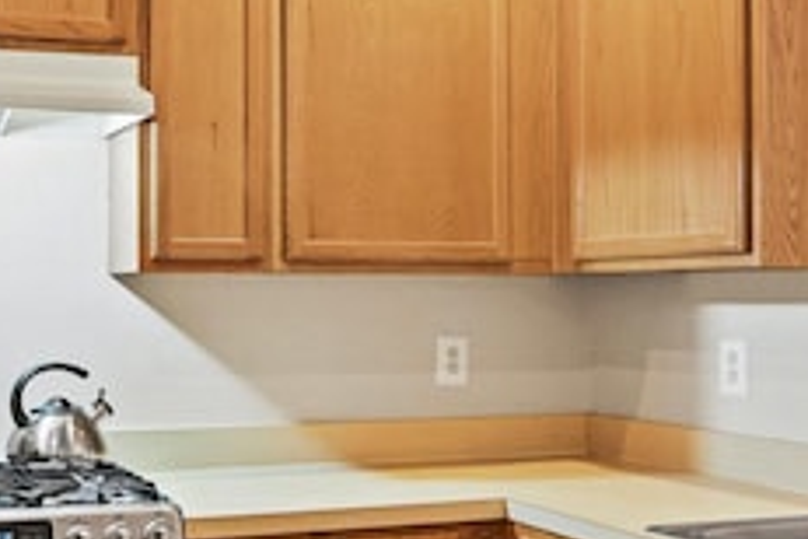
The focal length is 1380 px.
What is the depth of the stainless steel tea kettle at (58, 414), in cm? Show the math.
Endpoints: (9, 409), (114, 409)
Actual size ≈ 22.1 cm
Size in the image = 114 - 9 = 105 px
Distance = focal length × actual size / size in the image = 1380 × 22.1 / 105 = 290.5 cm
